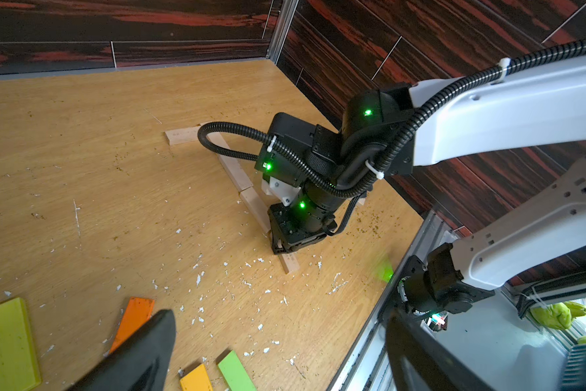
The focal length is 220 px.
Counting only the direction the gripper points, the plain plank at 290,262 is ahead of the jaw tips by twenty-four centimetres.
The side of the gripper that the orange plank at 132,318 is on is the left.
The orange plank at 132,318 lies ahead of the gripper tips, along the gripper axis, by twelve centimetres.
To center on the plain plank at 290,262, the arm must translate right.
